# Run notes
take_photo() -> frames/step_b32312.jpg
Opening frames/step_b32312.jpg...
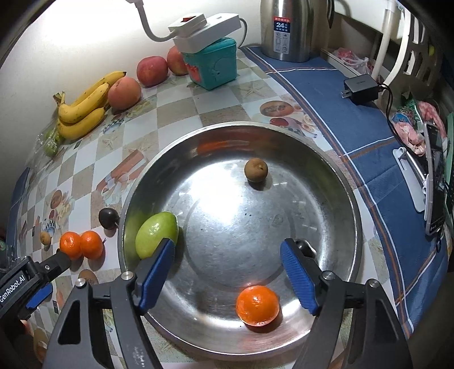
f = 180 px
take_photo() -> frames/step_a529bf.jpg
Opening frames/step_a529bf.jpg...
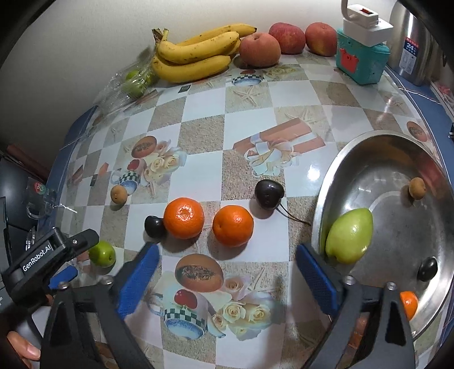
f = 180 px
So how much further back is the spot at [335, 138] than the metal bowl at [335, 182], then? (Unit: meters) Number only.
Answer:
0.039
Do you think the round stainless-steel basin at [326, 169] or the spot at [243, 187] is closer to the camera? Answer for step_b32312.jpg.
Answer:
round stainless-steel basin at [326, 169]
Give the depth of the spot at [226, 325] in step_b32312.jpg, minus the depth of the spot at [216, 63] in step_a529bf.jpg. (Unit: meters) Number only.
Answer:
-0.107
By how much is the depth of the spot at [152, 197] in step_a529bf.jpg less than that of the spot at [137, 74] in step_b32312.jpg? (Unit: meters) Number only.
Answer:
0.069
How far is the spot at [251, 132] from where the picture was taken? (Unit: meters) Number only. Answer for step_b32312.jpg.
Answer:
0.180
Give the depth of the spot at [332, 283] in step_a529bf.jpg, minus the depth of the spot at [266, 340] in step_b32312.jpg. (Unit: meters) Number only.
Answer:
-0.040
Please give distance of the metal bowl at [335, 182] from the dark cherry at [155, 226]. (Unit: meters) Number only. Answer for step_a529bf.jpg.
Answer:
0.176
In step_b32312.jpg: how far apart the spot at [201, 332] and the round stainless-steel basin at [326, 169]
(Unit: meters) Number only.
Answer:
0.194
